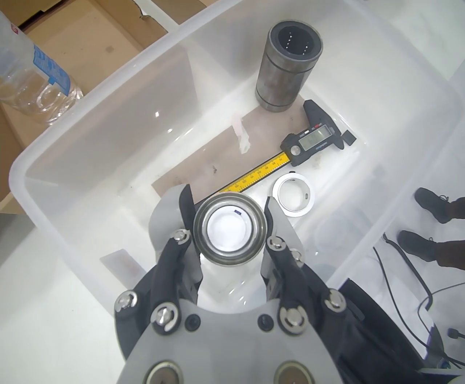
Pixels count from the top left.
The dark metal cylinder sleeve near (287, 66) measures 4.9 centimetres across.
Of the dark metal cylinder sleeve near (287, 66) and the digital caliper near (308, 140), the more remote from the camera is the digital caliper.
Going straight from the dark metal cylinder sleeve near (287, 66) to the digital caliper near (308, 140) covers 7.8 centimetres.
